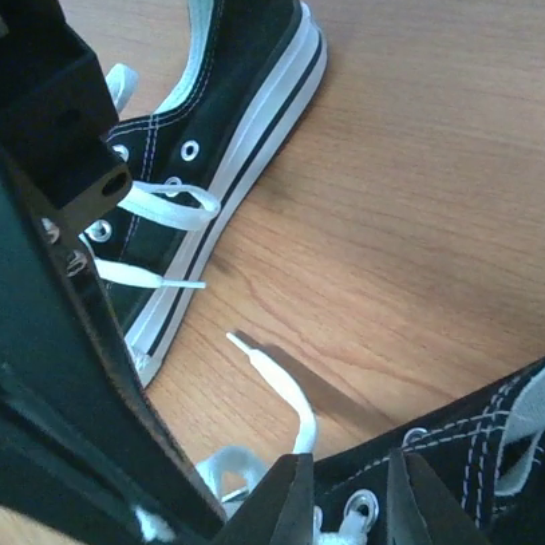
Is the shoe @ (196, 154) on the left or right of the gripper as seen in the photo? left
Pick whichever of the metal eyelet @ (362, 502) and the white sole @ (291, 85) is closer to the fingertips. metal eyelet
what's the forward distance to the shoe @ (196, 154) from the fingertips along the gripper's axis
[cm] 15.9
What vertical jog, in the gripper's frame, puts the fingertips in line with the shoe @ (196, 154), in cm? up: 2.8
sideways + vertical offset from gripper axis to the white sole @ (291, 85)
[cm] left: 2.8 and up: 5.5
